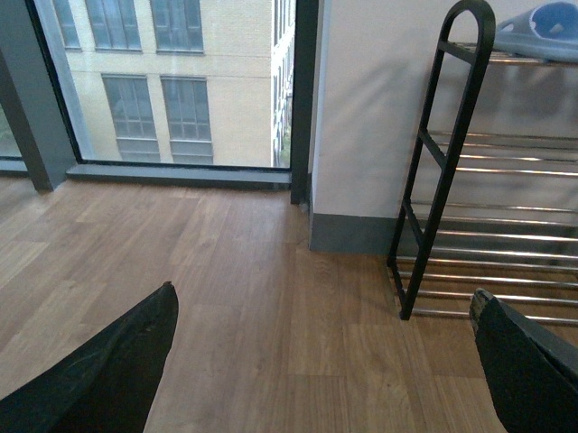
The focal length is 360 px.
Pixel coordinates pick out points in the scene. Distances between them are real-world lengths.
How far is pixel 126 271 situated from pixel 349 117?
640 mm

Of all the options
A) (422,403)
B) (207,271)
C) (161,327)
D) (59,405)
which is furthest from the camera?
(207,271)

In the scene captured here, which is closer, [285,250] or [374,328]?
[374,328]

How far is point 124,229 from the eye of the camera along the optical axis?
1047 millimetres

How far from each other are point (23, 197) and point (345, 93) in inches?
44.76

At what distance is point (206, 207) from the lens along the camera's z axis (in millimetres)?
1162

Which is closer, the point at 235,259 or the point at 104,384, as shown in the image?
the point at 104,384

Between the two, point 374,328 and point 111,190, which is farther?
point 111,190

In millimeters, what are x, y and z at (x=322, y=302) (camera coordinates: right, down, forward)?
(75, 178, 794)

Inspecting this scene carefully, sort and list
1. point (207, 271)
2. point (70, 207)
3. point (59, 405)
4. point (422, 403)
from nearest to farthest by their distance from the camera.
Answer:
1. point (59, 405)
2. point (422, 403)
3. point (207, 271)
4. point (70, 207)

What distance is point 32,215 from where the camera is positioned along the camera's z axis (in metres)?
1.115

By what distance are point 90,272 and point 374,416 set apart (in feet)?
2.354

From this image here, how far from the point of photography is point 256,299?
80.3 centimetres

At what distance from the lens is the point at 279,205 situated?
117.2cm

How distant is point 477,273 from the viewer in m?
0.873

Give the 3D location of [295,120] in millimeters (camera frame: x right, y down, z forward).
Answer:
(21, -309, 1101)

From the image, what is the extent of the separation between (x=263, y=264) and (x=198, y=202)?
0.408 m

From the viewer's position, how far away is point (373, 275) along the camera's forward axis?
0.870m

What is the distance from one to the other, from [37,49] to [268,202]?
0.901 metres

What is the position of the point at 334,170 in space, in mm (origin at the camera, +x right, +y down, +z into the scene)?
(106, -119, 834)

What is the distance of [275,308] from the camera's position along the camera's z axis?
779 millimetres

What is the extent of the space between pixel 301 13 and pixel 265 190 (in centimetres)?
56.0

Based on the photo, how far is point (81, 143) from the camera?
1.361 meters
